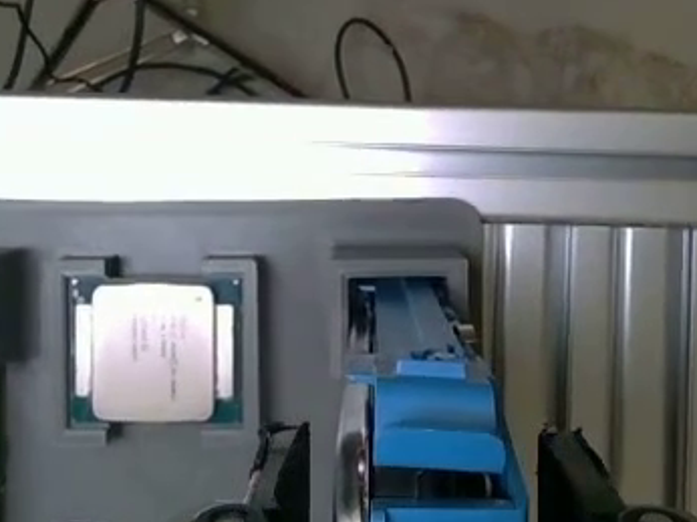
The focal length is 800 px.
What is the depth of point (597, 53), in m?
1.098
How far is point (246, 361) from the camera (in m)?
0.242
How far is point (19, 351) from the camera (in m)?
0.251
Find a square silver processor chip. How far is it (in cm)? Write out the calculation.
Location: (156, 343)
Endpoints: (83, 352), (226, 352)
Apparent size = 226 − 83 = 143 px
Real size ≈ 4.4 cm
Depth = focal length × real size ÷ apparent size = 800 × 4.4 ÷ 143 = 24.6 cm
